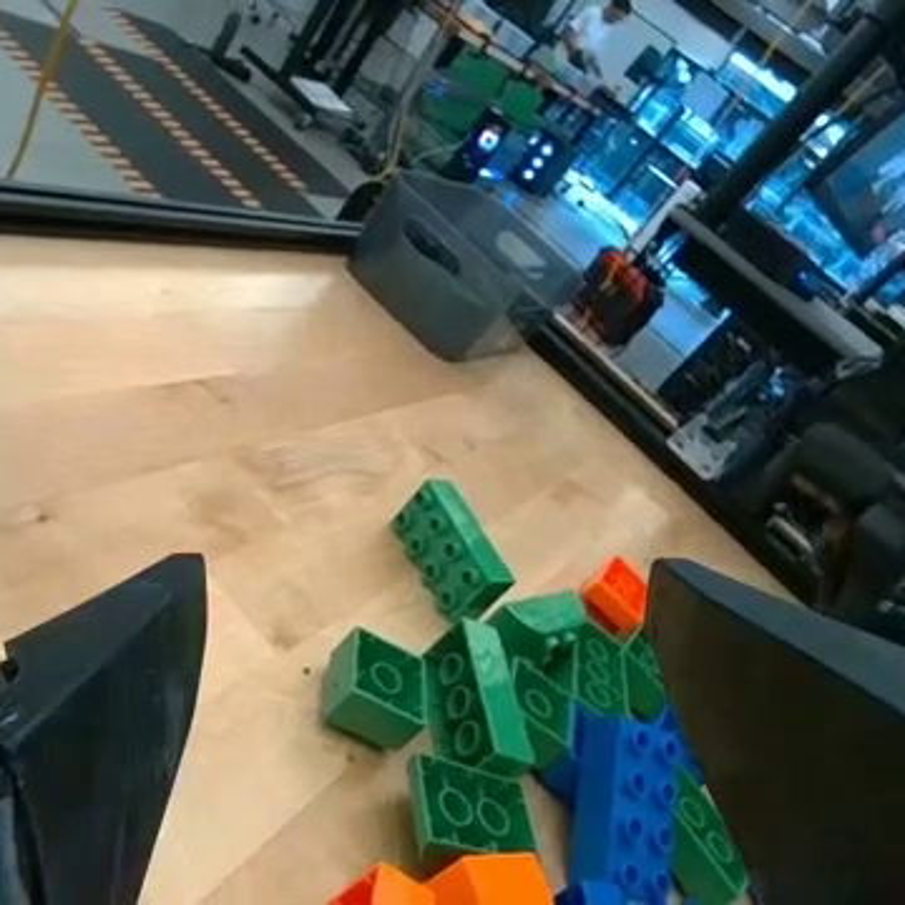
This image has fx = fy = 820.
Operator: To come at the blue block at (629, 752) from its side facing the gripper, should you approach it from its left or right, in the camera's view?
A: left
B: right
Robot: A
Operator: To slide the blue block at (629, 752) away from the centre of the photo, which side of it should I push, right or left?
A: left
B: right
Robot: A
